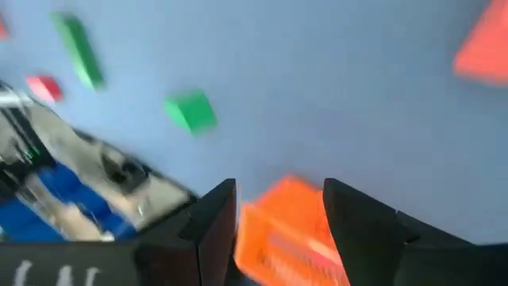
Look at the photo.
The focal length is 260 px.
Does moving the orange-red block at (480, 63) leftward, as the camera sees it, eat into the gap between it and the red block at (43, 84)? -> yes
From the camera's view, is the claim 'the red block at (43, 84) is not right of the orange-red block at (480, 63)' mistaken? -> no
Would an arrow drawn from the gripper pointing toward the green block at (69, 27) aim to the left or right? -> left
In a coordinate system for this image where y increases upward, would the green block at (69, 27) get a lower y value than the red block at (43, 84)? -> no
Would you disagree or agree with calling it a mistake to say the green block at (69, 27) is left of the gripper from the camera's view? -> disagree
